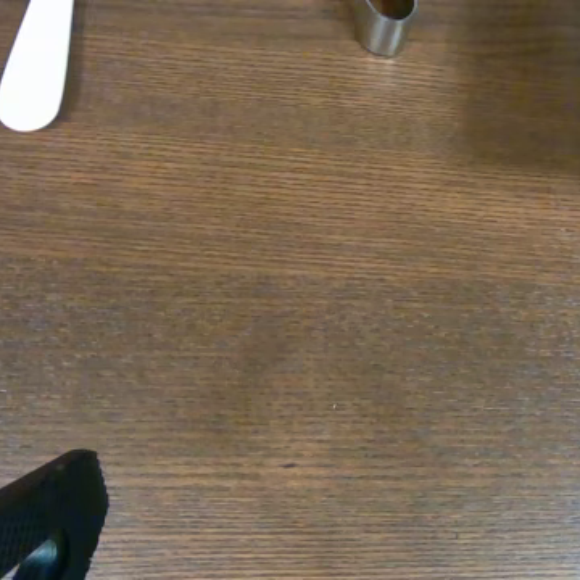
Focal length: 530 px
- How much does the wrist need to advance for the fingertips to be even with the spoon at column 29, row 94 (centimetres)?
- 13.3 cm
- How much should the hand move in the plane normal to the approach direction to point right at the spoon at column 29, row 94 (centimetres)?
- left by 12.0 cm; up by 5.4 cm
